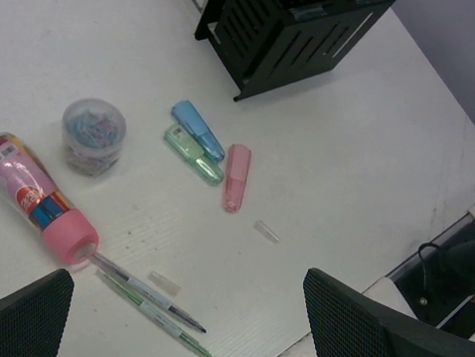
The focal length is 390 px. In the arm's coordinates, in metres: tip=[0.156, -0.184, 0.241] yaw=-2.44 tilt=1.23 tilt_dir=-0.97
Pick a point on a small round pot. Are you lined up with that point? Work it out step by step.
Small round pot: pixel (93, 136)
Going straight down, the gripper lands at: (117, 348)
Gap right in the picture ~ -0.043 m
Gap up in the picture ~ 0.186 m
Picture right, in the arm's axes = (cos(yaw), sin(yaw)) = (cos(-2.44), sin(-2.44)) = (-0.764, -0.645)
Picture up, in the arm's axes = (-sin(yaw), cos(yaw)) = (0.645, -0.764)
Move = gap right * picture right + gap up * picture up = -0.043 * (-0.764, -0.645) + 0.186 * (0.645, -0.764) = (0.153, -0.114) m
Target = tip + move = (0.156, -0.184) + (0.153, -0.114) = (0.309, -0.298) m
Length of the move = sqrt(0.153**2 + (-0.114)**2) = 0.191 m
Lined up (within 0.02 m)? 0.191 >= 0.02, so no
